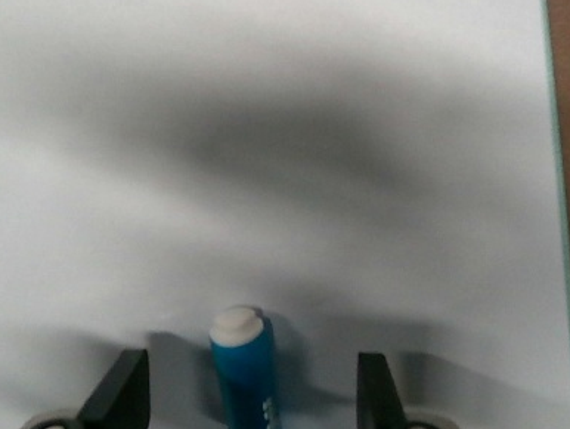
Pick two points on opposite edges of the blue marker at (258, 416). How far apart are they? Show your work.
True span: about 1.5 cm
Edges: (226, 421), (277, 414)
Span in pixels = sqrt((277 - 226)^2 + (421 - 414)^2) = 51 px
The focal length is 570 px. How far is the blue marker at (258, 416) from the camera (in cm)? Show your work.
Depth = focal length * true span / span in pixels = 570 * 1.5 / 51 = 16.8 cm
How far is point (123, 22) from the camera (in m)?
0.15
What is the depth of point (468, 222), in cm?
15.8
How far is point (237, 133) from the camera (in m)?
0.16
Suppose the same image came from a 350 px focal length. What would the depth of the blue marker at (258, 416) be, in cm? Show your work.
Depth = focal length * true span / span in pixels = 350 * 1.5 / 51 = 10.3 cm
